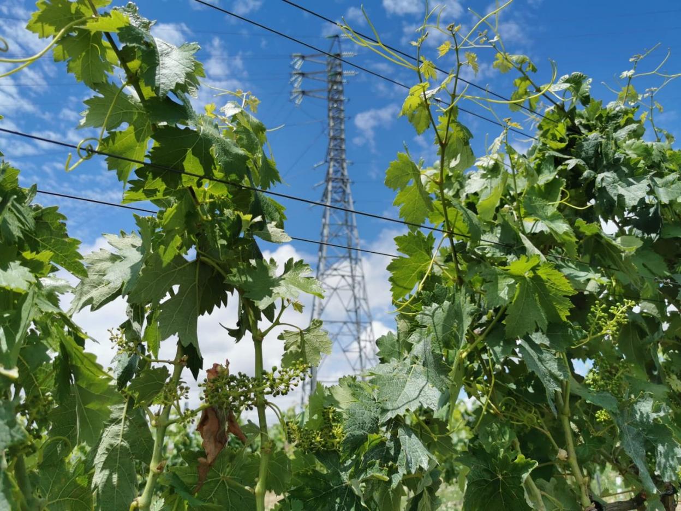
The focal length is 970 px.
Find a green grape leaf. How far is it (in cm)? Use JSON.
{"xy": [272, 283], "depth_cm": 119.1}
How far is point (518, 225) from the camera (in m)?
1.559
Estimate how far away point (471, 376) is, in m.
1.541
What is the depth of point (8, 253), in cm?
100.6
